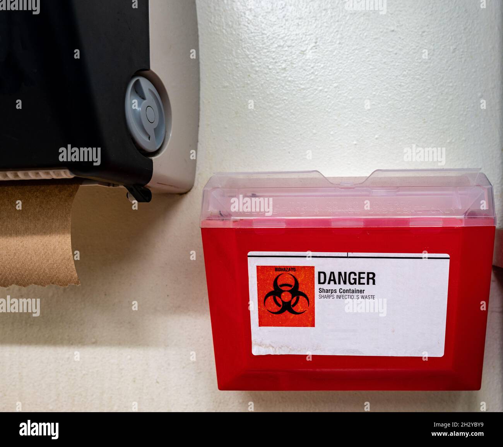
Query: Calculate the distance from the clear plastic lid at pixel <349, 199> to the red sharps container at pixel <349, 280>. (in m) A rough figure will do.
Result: 0.07 m.
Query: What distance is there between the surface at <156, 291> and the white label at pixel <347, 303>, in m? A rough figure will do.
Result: 0.22 m.
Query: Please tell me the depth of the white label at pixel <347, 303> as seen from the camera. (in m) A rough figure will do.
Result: 0.44 m.
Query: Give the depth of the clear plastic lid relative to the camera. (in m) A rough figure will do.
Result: 0.44 m.
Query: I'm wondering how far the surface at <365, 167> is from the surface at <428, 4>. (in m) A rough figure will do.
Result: 0.18 m.
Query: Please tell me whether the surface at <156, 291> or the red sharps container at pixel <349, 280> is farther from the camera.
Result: The surface at <156, 291>.
